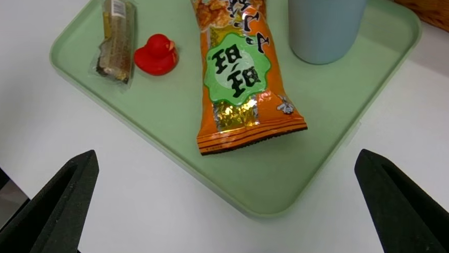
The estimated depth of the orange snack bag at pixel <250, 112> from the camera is 0.328 m.
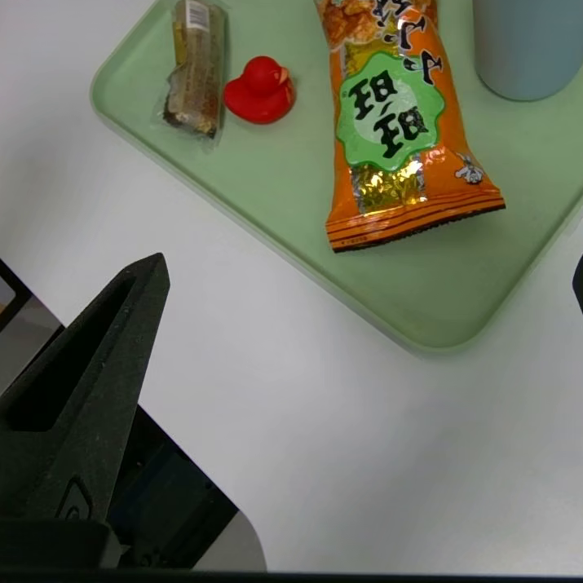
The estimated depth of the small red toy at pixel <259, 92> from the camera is 0.370 m.
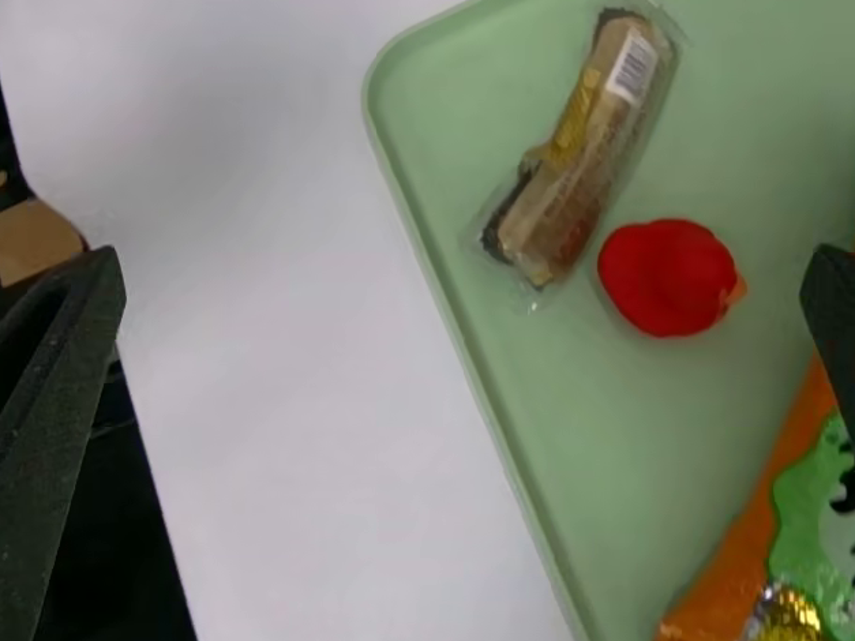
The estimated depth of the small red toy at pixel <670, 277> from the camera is 0.315 m.
